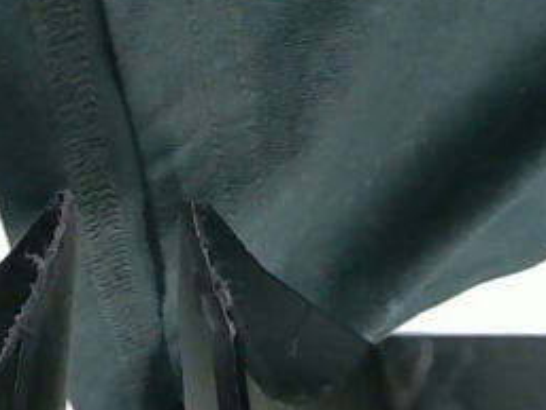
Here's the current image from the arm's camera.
Relative to the camera, pixel (483,357) sits at a depth of 3.7 cm.
Relative to the camera, pixel (362,207) sits at a depth of 19.6 cm.
Relative to the camera, pixel (289,173) sits at a depth of 16.9 cm.
Relative to the camera, pixel (328,202) sits at a depth of 18.8 cm.
Relative to the camera, pixel (86,126) sits at a depth of 13.4 cm.
Relative to the camera, pixel (334,400) sits at a depth of 4.5 cm.
The vector from pixel (328,202) to pixel (86,126) has a length of 6.9 cm.
The vector from pixel (334,400) to pixel (362,207) has a length of 15.2 cm.
